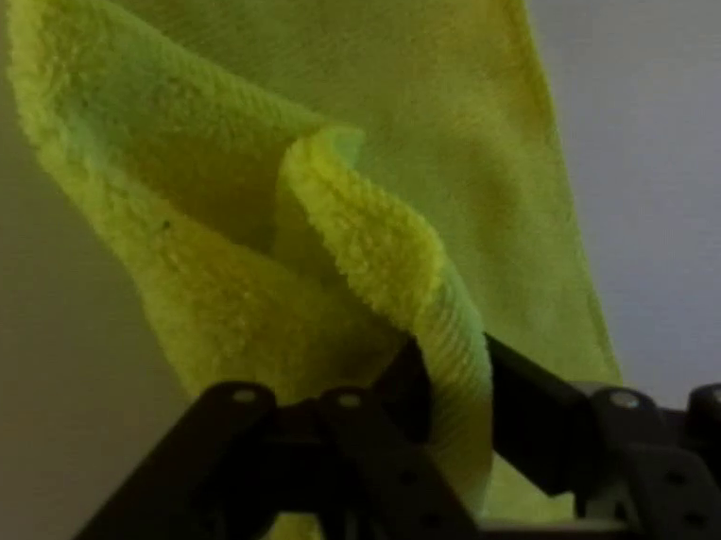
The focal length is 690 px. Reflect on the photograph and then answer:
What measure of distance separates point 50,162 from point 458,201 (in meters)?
0.099

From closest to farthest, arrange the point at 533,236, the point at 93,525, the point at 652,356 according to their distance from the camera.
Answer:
the point at 93,525 < the point at 533,236 < the point at 652,356

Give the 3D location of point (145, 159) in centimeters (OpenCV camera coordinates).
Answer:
(-4.5, -2.3, 14.3)

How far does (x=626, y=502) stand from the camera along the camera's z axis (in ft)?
0.311

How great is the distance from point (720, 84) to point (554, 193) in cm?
6.0

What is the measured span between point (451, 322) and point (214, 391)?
4.9cm

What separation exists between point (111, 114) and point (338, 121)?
0.052m

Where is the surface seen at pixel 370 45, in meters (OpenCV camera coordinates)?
(0.002, -0.052, 0.162)

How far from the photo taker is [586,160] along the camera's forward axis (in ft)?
0.652

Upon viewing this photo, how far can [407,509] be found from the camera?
0.091m

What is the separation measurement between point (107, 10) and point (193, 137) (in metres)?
0.029

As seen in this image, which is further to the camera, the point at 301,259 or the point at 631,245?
the point at 631,245

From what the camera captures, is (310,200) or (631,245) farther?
(631,245)

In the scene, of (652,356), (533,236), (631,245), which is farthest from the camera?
(652,356)

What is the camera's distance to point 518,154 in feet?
0.608

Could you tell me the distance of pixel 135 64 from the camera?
0.137 m

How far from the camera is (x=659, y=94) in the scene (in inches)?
7.85

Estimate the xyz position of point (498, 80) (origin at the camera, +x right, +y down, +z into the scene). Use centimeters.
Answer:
(3.5, -4.8, 17.8)

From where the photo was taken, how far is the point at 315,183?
0.476 ft

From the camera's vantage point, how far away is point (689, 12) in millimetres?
193

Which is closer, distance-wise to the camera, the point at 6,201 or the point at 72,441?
the point at 6,201

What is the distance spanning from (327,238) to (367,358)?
0.031m

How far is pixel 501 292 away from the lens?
195 mm
